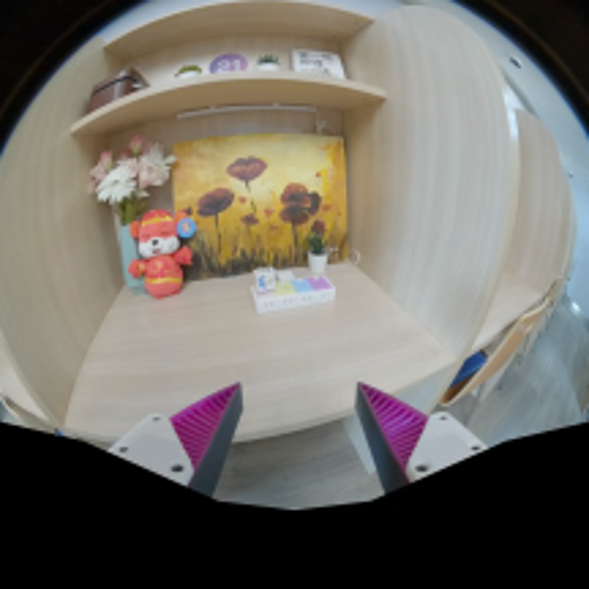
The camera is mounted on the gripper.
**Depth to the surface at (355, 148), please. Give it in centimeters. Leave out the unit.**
57.5

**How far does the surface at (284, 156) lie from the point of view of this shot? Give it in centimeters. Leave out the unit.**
58.4

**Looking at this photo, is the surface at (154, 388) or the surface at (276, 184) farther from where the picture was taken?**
surface at (276, 184)

